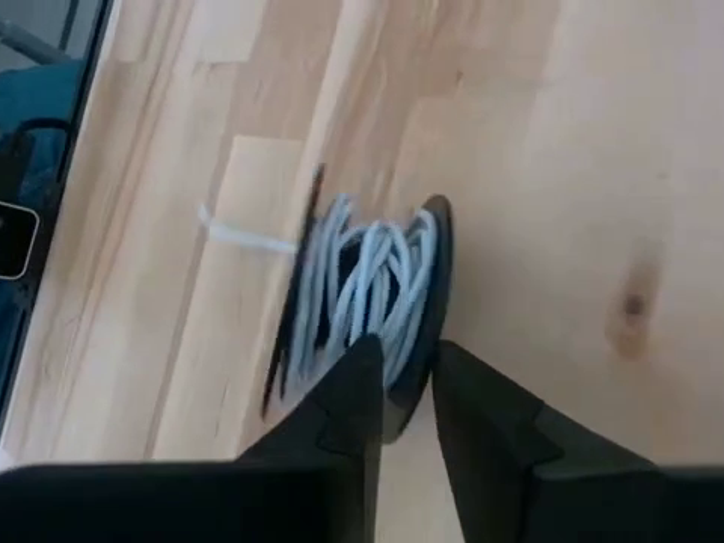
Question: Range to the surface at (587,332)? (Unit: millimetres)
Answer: It's roughly 134 mm from the lens.

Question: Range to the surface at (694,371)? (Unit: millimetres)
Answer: Approximately 119 mm.

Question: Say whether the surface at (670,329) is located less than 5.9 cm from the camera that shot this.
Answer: No

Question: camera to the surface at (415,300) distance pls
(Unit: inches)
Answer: 4.8 in from the camera.

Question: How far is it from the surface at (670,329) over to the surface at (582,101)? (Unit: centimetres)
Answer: About 6.9 cm apart.

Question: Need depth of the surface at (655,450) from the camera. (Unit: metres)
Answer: Close to 0.121 m.

